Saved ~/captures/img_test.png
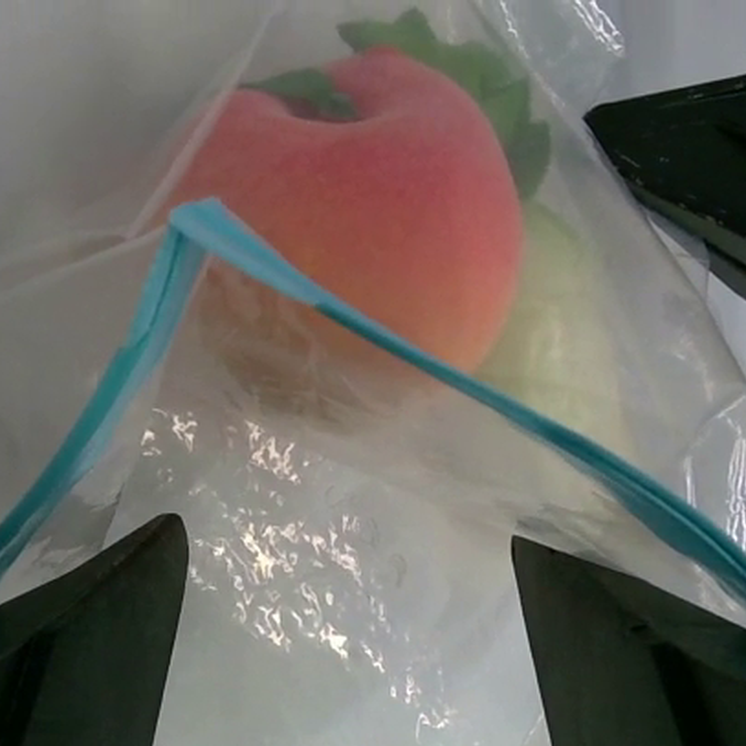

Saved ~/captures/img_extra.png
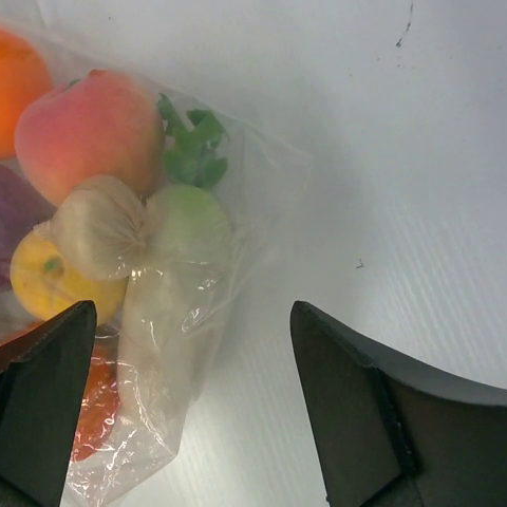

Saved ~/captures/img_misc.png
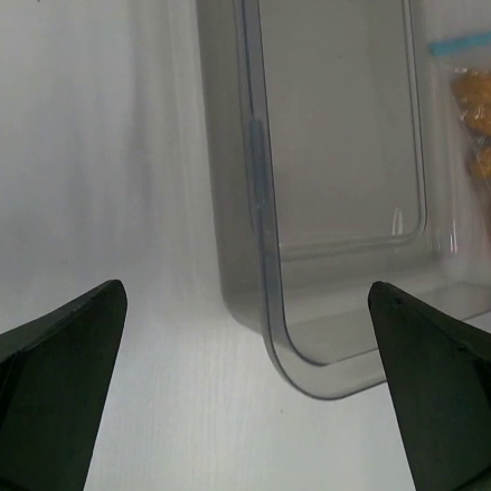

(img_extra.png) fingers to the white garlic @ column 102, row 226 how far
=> 5.9 centimetres.
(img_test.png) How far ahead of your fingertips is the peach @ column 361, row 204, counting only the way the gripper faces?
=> 4.3 centimetres.
